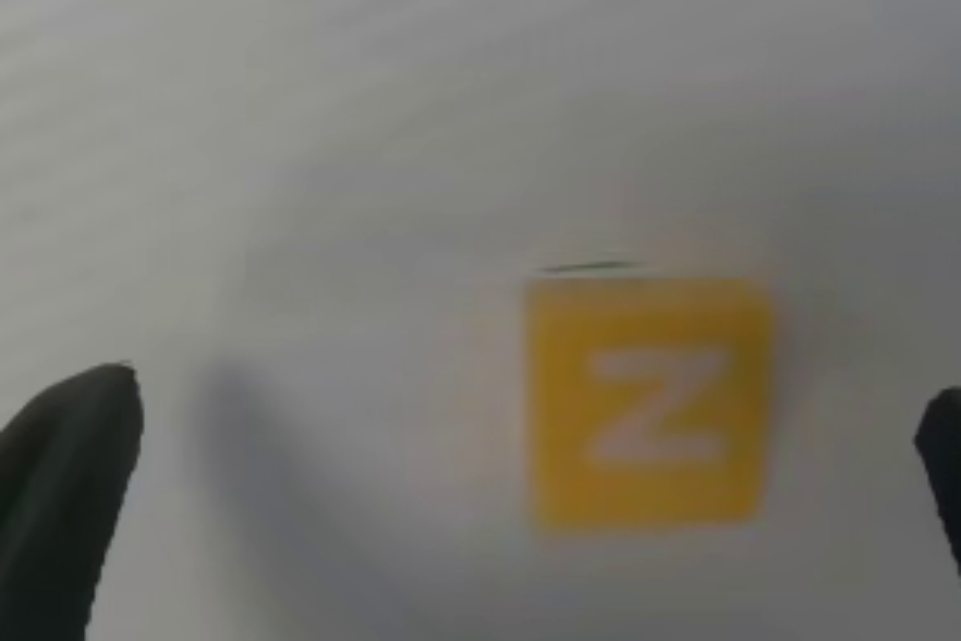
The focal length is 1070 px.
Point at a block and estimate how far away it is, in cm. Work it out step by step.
Location: (645, 345)
Opposite edges: (650, 279), (650, 528)
Size in pixels = 528 - 279 = 249 px
True size ≈ 3.2 cm
Depth = focal length × true size / size in pixels = 1070 × 3.2 / 249 = 13.8 cm
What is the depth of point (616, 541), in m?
0.16
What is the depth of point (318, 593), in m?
0.16
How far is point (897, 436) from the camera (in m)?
0.15
